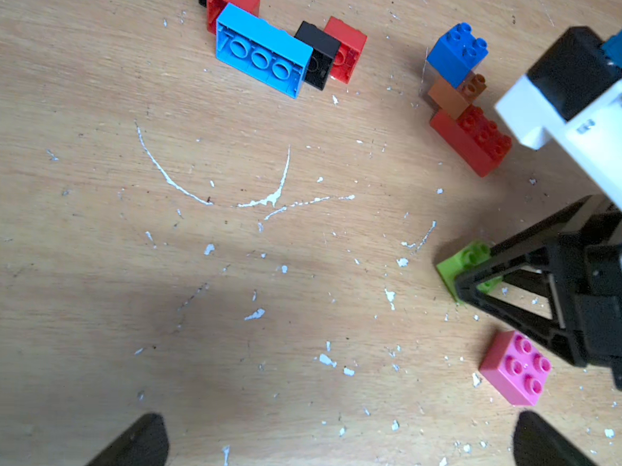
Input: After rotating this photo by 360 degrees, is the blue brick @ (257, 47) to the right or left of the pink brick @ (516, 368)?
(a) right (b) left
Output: b
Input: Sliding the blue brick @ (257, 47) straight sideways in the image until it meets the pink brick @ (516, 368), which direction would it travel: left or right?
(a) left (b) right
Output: b
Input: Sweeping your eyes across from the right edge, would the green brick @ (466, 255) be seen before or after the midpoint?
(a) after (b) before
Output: b
